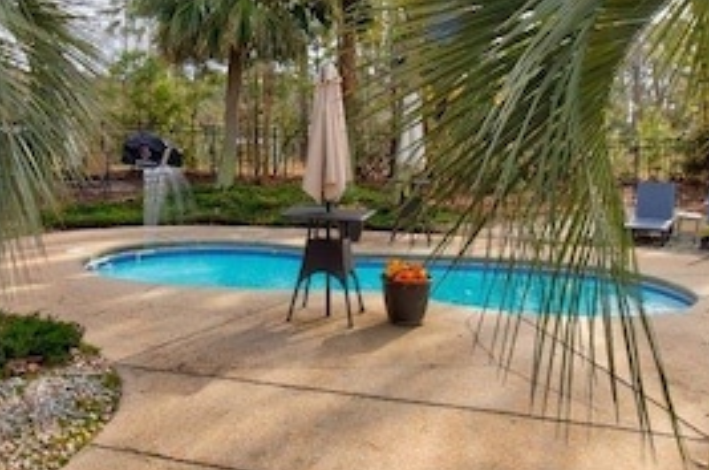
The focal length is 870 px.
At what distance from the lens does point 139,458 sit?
4179 mm

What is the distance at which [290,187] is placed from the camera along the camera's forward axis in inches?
617

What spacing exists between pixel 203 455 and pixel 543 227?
2694 millimetres

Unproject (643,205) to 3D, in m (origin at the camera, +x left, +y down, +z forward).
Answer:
(-3.74, -0.41, 11.78)

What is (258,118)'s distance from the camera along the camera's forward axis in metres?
17.3

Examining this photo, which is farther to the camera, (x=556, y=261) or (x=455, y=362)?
(x=455, y=362)

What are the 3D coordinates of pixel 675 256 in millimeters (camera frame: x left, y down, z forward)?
(-3626, 213, 10365)

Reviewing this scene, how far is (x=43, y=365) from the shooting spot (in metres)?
5.57

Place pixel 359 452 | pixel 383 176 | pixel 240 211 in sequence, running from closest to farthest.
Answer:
pixel 383 176, pixel 359 452, pixel 240 211

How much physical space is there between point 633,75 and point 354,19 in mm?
753

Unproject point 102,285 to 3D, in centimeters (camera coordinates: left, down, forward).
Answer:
(245, 48, 829)

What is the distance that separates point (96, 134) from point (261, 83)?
13.5 meters

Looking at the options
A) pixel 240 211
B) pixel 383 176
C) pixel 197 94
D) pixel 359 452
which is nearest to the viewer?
pixel 383 176

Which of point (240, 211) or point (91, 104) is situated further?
point (240, 211)

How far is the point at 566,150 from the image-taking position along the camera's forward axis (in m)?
1.90

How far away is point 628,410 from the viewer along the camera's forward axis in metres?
5.05

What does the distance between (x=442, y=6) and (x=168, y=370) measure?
402 centimetres

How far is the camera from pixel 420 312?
682cm

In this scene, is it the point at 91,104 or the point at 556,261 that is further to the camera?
the point at 91,104

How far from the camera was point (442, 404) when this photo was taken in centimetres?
501

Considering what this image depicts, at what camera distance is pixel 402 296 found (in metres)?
6.72

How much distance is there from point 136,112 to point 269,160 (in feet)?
9.62

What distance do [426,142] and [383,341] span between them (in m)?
4.34
